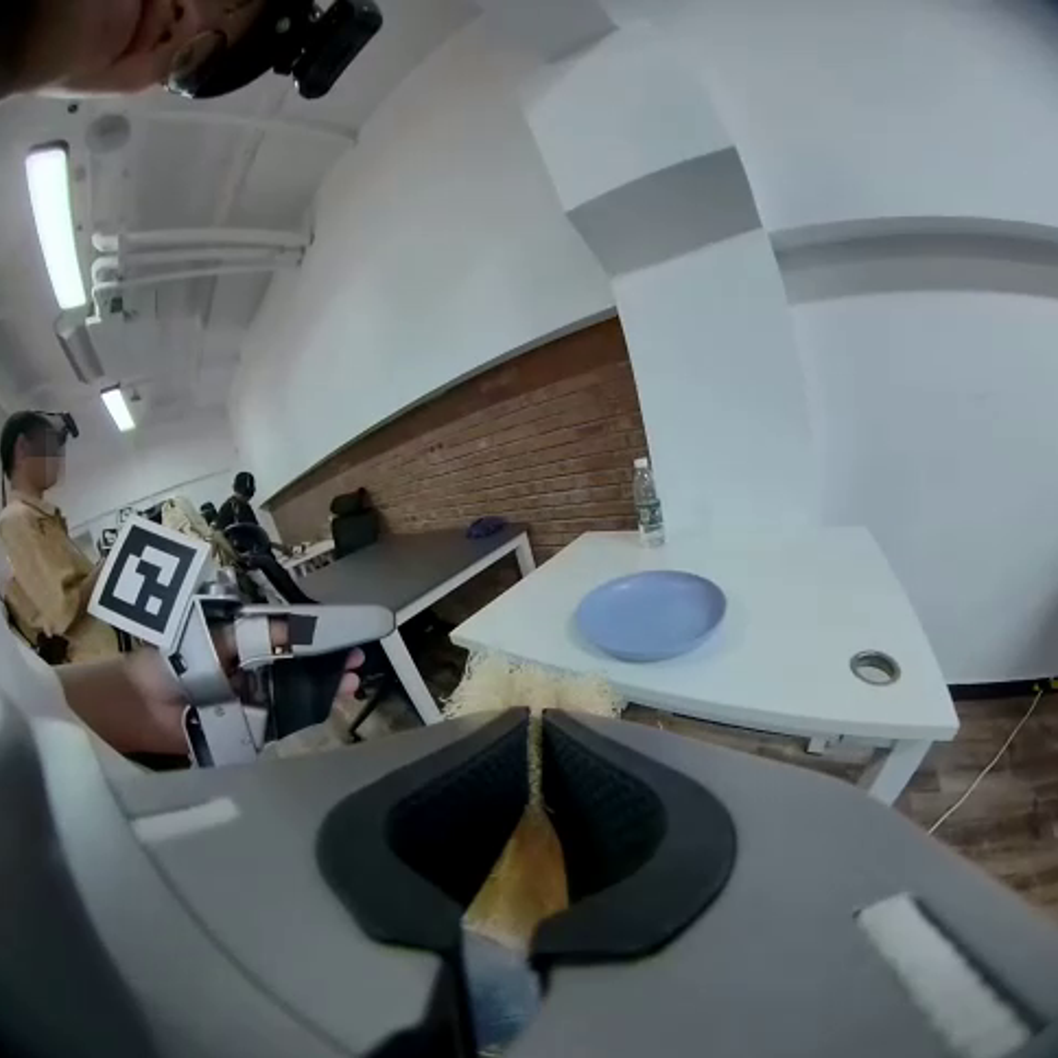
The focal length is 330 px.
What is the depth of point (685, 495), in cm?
84.5
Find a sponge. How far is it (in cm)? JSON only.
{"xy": [527, 696], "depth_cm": 11.6}
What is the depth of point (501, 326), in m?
1.00
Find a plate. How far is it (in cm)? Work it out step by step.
Position in the image: (652, 615)
Edges: (575, 617), (722, 617)
Apparent span = 722 - 575 = 147 px
Real span ≈ 23.5 cm
Depth = focal length · real span / apparent span = 330 · 23.5 / 147 = 52.8 cm
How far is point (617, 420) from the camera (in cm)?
106.1
